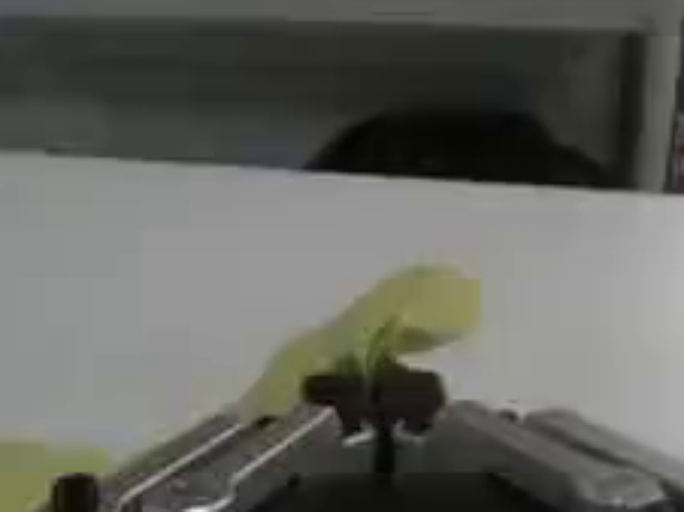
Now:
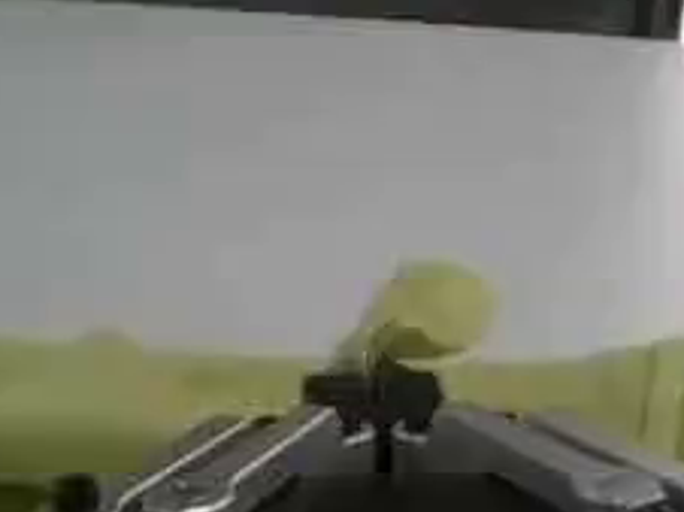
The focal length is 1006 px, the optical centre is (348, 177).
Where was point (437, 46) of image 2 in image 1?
[403, 220]
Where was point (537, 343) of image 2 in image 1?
out of view
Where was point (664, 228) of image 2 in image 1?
out of view
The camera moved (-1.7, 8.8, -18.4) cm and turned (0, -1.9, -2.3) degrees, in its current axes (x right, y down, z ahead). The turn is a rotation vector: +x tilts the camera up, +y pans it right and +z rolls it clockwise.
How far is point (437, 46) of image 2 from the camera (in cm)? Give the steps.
Same point in image 1: (403, 220)
Lens distortion: small
Without the rotation = (403, 220) rotated by (0, 1.9, 2.3) degrees = (435, 223)
Parallax in y = 223 - 46 = 177 px
Pixels from centre = 223 - 177 = 46 px
Depth = (focal length · move down - pixels from centre · move ahead) / parallax = (1006 · 8.8 - 46 · (-18.4)) / 177 = (8852.8 - (-846.4)) / 177 = 9699.2 / 177 = 54.8 cm
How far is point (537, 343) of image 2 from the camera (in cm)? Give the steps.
Same point in image 1: out of view, so can't triangulate
Depth by eye ≈ 30.9 cm
